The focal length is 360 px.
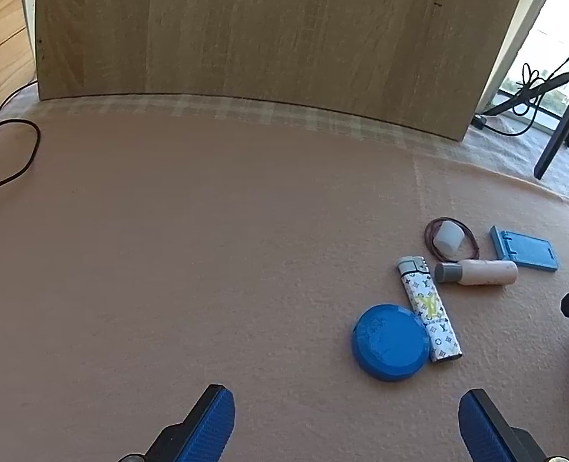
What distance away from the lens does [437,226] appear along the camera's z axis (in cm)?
28.8

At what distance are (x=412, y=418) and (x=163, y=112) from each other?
0.367 meters

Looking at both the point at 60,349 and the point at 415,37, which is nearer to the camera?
the point at 60,349

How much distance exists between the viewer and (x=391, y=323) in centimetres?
21.2

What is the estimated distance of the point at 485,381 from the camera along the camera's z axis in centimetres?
20.2

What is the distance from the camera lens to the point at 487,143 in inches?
15.83

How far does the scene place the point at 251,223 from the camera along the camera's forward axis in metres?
0.273

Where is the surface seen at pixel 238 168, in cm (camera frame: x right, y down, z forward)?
(-4.1, -5.5, 31.2)

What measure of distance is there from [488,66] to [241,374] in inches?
15.24

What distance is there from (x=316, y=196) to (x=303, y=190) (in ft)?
0.037

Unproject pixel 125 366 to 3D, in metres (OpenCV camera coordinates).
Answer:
(-0.100, 0.077, 0.194)

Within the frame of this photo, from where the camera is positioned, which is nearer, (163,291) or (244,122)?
(163,291)

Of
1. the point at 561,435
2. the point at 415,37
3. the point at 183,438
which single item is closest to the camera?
the point at 183,438

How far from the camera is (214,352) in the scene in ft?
0.675

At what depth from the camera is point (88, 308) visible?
21.7 cm

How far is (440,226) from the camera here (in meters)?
0.281

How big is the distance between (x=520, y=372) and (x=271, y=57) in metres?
0.375

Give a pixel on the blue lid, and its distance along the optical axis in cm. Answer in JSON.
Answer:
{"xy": [391, 342], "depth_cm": 20.4}
